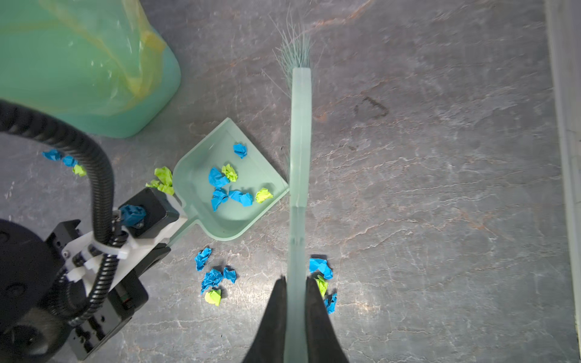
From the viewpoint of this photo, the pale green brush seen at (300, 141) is 10 centimeters away.
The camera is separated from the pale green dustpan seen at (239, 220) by 32 centimeters.
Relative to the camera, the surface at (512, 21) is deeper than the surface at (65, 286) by 13 centimeters.
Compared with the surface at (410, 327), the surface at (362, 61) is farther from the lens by 4 centimeters.
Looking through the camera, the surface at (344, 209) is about 30 centimeters away.
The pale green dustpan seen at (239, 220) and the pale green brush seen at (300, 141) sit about 25 centimeters from each other.
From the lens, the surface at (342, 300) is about 29 centimeters away.
